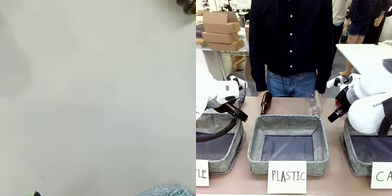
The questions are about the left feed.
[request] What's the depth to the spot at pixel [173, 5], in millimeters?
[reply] The spot at pixel [173, 5] appears at a camera distance of 245 mm.
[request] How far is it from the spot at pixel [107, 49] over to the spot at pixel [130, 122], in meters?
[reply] From the spot at pixel [107, 49] to the spot at pixel [130, 122] it is 0.054 m.
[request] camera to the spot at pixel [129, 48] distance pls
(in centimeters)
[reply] From where the picture was taken, the spot at pixel [129, 48] is about 24.7 cm away.
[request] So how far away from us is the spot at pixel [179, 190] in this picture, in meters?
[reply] The distance from the camera to the spot at pixel [179, 190] is 0.223 m.
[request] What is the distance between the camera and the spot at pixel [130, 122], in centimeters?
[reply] The spot at pixel [130, 122] sits 23.9 cm from the camera.
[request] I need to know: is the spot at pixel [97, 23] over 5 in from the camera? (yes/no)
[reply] Yes.
